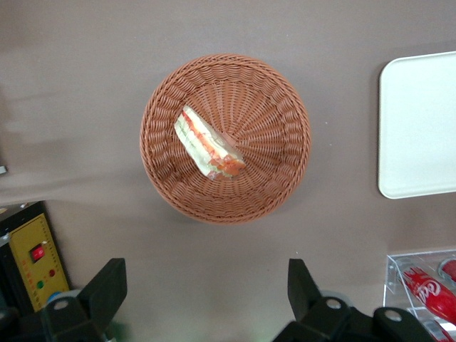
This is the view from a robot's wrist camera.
Distance, the sandwich at column 206, row 146 to the basket at column 281, row 143? 162 mm
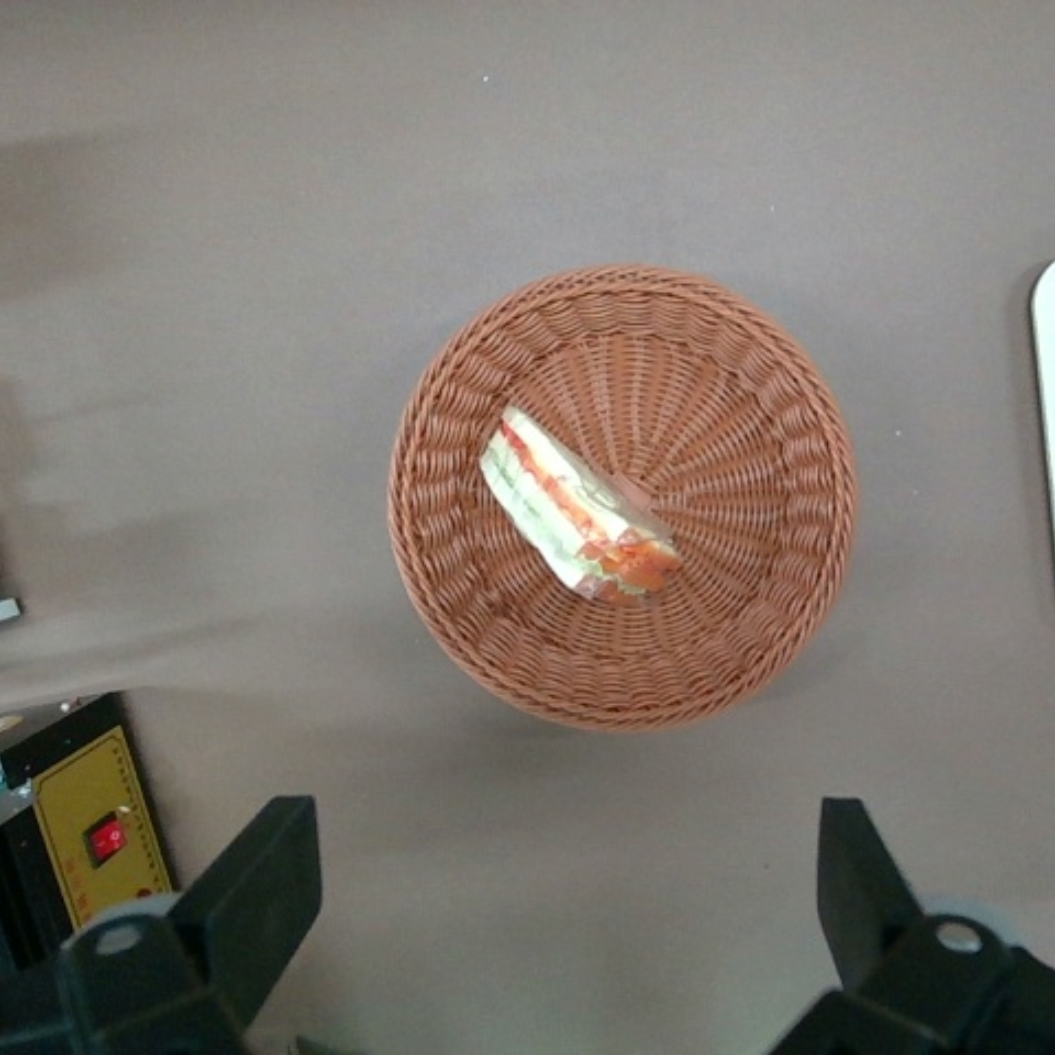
Distance, the basket at column 787, row 570 to the sandwich at column 572, row 506? 165 mm
